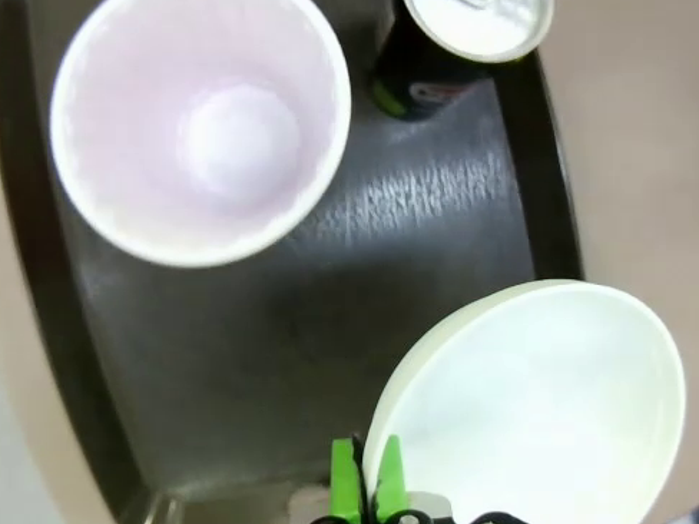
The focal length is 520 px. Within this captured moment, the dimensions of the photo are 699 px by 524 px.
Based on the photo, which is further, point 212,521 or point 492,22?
point 212,521

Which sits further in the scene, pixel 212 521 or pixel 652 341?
pixel 212 521

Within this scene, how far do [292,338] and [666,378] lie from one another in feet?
0.600

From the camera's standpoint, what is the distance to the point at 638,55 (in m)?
0.288

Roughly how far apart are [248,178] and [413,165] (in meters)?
0.085

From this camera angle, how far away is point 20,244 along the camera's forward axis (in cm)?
22.5

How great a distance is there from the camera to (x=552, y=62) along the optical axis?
10.93 inches

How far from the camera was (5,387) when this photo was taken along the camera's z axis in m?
0.250

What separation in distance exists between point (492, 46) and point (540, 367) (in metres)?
0.102

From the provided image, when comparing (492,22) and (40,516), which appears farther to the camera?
(40,516)

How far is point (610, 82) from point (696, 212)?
0.116 m

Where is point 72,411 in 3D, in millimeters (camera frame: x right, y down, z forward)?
(-146, 78, 239)

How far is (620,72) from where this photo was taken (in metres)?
0.287

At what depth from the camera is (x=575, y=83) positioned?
28.2cm

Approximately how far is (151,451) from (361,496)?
19.8 cm

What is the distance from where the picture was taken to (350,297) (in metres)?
0.271

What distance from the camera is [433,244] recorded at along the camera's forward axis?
0.899 ft

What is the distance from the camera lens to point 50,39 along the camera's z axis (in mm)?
230

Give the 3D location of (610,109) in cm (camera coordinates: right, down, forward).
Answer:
(16.4, -9.6, 28.9)

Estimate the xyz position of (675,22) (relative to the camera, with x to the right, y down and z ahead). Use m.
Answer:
(0.232, -0.171, 0.291)

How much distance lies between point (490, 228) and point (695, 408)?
0.245m
